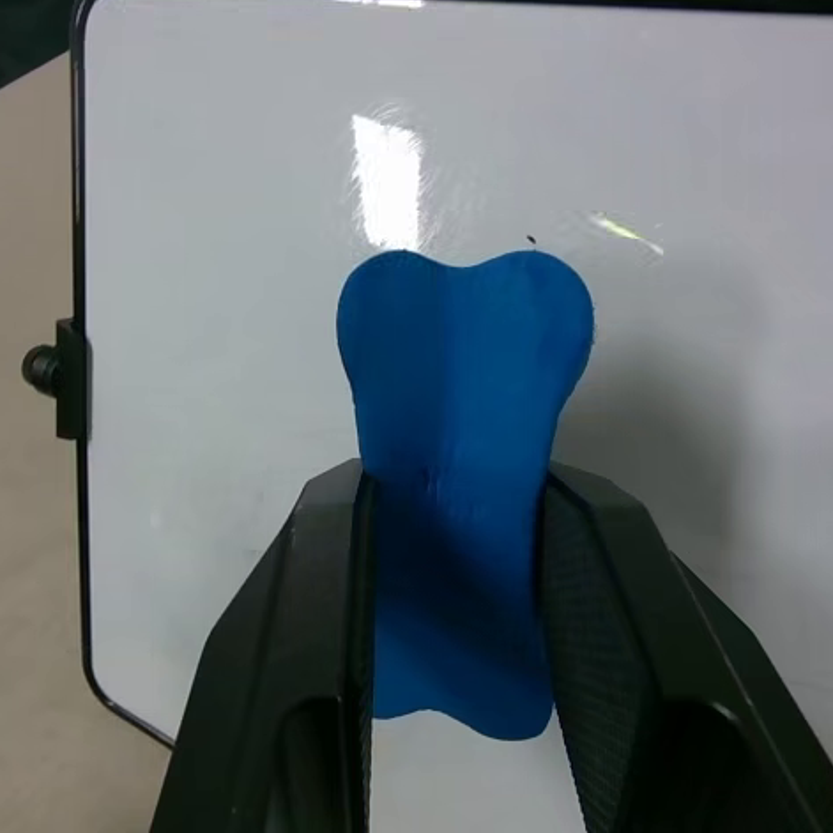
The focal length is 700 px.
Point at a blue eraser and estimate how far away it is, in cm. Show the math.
Position in the image: (464, 359)
Edges: (466, 267), (466, 724)
Size in the image = 724 - 267 = 457 px
Physical size ≈ 5.9 cm
Depth = focal length × physical size / size in the image = 700 × 5.9 / 457 = 9.0 cm
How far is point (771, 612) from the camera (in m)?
0.113
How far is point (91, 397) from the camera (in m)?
0.180
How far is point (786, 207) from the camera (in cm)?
10.1
